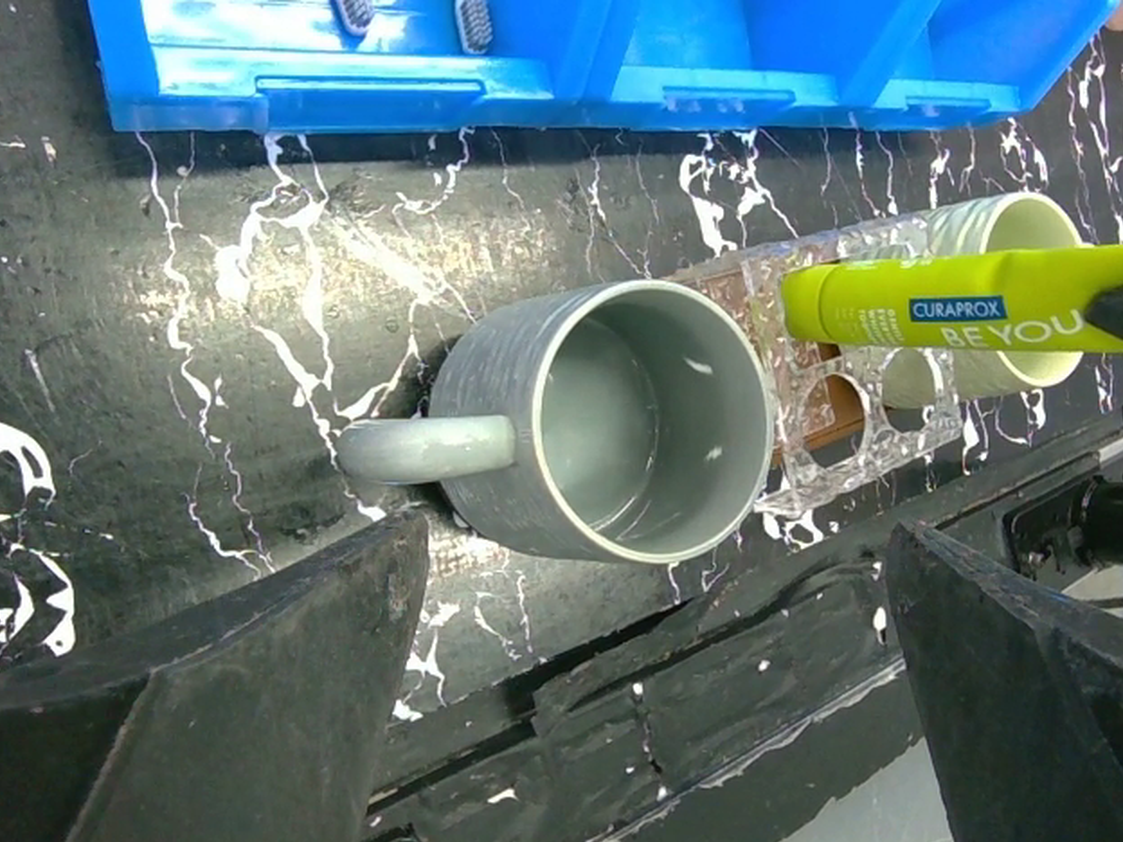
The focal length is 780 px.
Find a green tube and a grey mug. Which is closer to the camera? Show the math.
Green tube: at (1001, 301), depth ≈ 22.4 cm
Grey mug: at (592, 439), depth ≈ 32.3 cm
Compare the depths: 22.4 < 32.3
Closer to the camera: green tube
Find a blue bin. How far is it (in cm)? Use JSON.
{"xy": [216, 63], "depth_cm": 22.9}
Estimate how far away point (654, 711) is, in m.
0.379
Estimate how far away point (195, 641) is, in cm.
8.5
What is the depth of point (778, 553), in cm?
42.1
